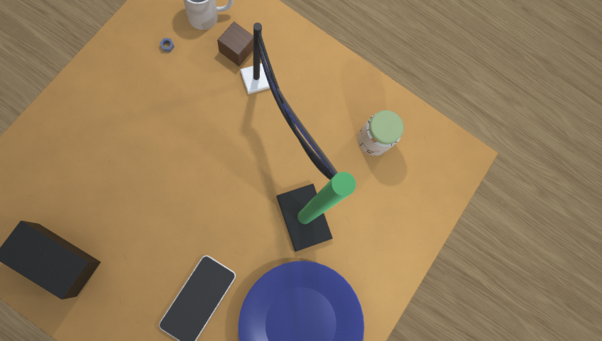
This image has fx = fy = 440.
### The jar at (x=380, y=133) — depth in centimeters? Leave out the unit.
86.9

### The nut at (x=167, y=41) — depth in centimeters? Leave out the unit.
95.9

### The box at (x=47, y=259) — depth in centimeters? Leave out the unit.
78.6

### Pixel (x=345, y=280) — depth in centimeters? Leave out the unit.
88.1

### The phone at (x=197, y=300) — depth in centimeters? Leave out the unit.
85.9

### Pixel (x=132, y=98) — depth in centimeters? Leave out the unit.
93.3

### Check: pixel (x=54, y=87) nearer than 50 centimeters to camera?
No.

